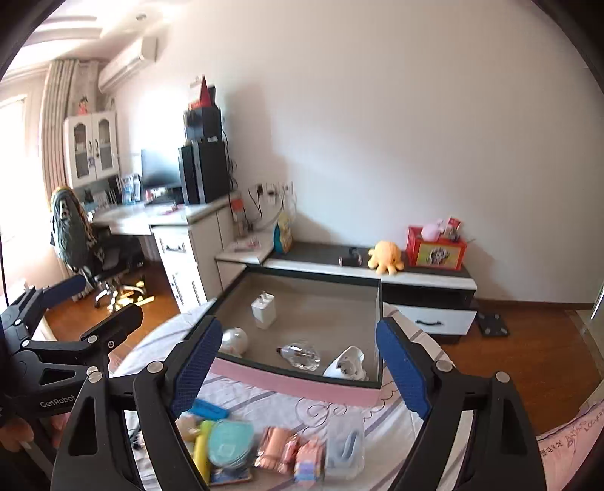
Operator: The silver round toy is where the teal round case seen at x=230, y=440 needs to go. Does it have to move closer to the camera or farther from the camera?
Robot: farther
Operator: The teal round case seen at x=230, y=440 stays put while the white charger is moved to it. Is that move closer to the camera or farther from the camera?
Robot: closer
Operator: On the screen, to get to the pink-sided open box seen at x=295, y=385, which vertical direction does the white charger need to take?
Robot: down
